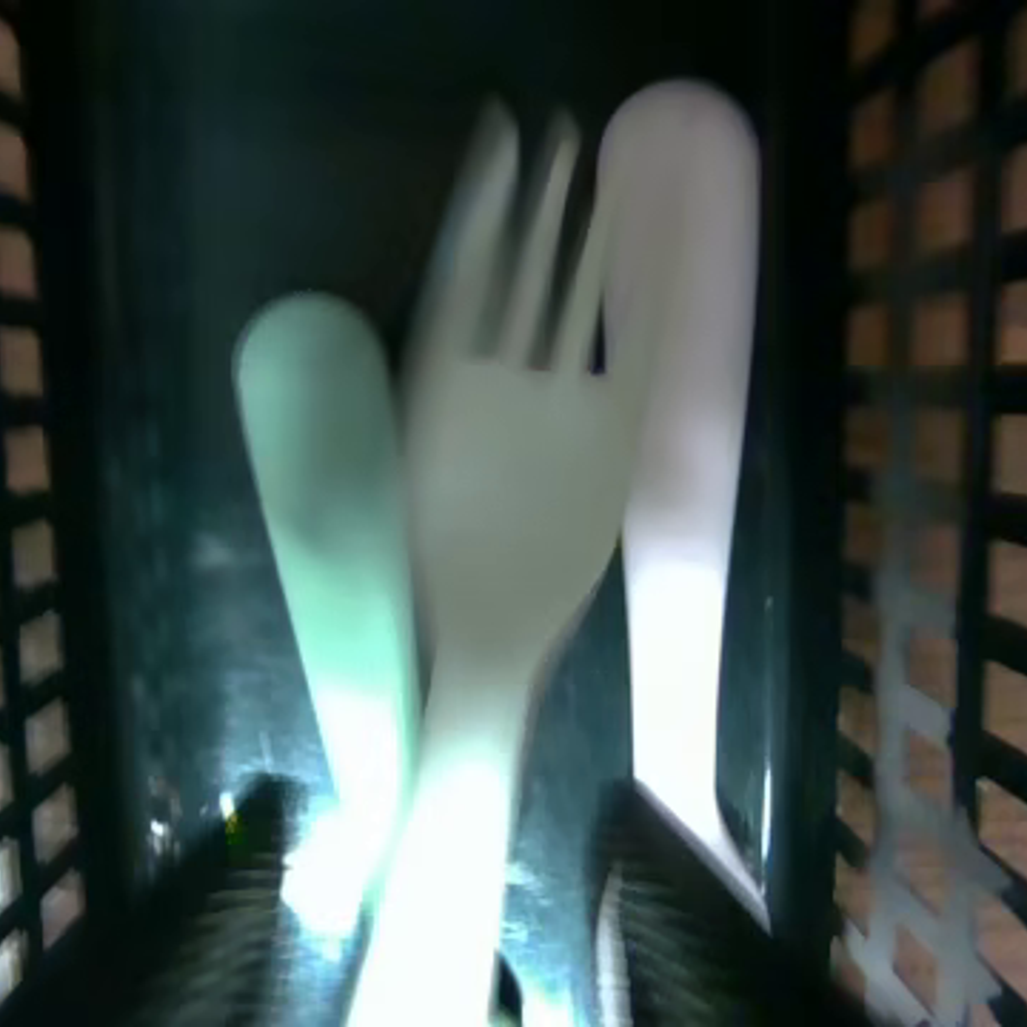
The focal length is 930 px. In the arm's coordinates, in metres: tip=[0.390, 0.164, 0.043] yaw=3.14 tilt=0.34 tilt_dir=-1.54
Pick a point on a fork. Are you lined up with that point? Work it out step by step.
Fork: at (540, 412)
Going straight down, the gripper lands at: (449, 730)
Error right in the image ≈ 0.012 m
Error up in the image ≈ 0.045 m
Image right, in the arm's axes = (cos(yaw), sin(yaw)) = (cos(3.14), sin(3.14)) = (-1.000, 0.002)
Image up, in the arm's axes = (-sin(yaw), cos(yaw)) = (-0.002, -1.000)
Move = error right × image right + error up × image up = 0.012 × (-1.000, 0.002) + 0.045 × (-0.002, -1.000) = (-0.012, -0.045) m
Goal = tip + move = (0.390, 0.164) + (-0.012, -0.045) = (0.378, 0.119) m
Distance to move = √((-0.012)² + (-0.045)²) = 0.047 m
Lined up (within 0.02 m)? 0.047 ≥ 0.02, so no
